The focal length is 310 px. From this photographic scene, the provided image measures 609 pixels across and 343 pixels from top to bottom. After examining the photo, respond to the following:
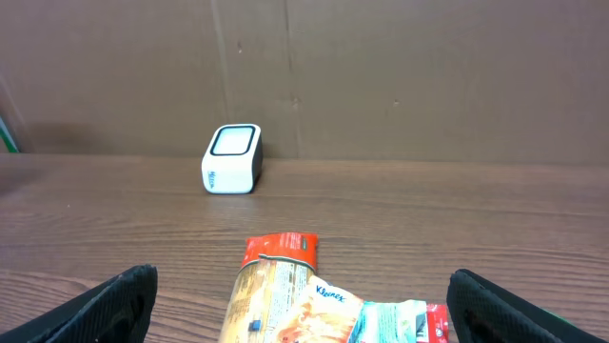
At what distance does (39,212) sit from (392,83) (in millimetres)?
657

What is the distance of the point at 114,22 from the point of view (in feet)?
2.09

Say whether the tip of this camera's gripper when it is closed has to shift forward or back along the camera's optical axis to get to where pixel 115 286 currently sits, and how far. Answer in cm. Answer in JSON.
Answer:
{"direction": "back", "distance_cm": 1.8}

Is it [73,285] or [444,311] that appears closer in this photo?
[444,311]

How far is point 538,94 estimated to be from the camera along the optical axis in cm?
50.7

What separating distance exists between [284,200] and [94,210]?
1.073 ft

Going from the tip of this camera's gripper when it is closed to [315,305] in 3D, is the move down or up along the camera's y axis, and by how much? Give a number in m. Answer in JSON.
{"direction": "down", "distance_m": 0.076}

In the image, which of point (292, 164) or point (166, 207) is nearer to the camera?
point (166, 207)

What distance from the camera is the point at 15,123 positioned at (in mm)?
836

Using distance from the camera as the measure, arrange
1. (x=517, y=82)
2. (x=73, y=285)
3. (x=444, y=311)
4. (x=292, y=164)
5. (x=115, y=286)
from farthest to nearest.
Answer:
(x=292, y=164)
(x=517, y=82)
(x=73, y=285)
(x=444, y=311)
(x=115, y=286)

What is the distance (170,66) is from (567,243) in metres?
0.73

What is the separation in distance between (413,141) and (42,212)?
67.5 cm

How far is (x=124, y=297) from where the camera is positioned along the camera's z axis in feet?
0.26

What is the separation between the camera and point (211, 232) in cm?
44.0

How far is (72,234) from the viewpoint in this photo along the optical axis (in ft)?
1.50

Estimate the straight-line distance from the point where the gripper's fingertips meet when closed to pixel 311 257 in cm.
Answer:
25.4

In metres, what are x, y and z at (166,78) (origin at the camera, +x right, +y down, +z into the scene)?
(-0.292, -0.197, 0.662)

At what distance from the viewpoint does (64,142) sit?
818mm

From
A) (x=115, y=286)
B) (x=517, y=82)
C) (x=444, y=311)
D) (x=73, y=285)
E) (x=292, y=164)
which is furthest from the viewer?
(x=292, y=164)

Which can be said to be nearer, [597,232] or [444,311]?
[444,311]

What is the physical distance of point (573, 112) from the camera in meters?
0.51

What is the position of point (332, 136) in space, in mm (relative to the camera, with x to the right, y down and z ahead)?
(62, -67, 624)

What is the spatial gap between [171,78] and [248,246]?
46.5 cm

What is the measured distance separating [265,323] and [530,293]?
26.3cm

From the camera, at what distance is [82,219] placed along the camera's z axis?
49.6cm

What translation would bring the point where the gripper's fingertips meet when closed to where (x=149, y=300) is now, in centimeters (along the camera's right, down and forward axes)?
(-4.6, 0.5, -0.2)

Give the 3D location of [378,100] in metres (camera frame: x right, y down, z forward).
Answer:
(0.142, -0.129, 0.573)
